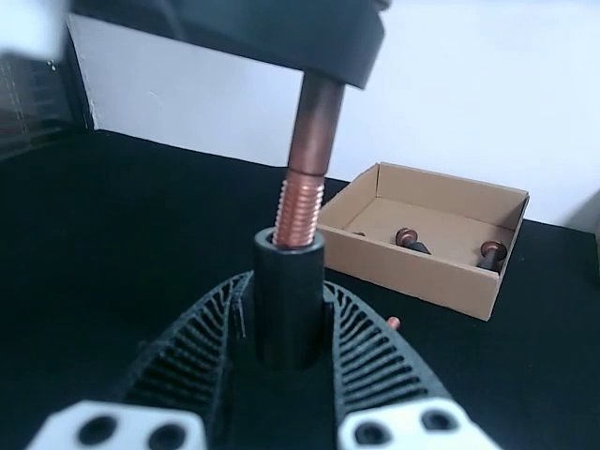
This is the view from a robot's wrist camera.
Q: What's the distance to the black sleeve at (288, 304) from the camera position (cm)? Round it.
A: 11 cm
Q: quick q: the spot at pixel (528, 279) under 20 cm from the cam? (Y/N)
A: N
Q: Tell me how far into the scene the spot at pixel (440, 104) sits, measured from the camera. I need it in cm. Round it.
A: 43 cm
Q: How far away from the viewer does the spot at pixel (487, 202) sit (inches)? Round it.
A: 16 in
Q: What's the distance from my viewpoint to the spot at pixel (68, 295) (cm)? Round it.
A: 35 cm
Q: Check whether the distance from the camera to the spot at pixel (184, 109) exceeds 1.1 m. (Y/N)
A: N
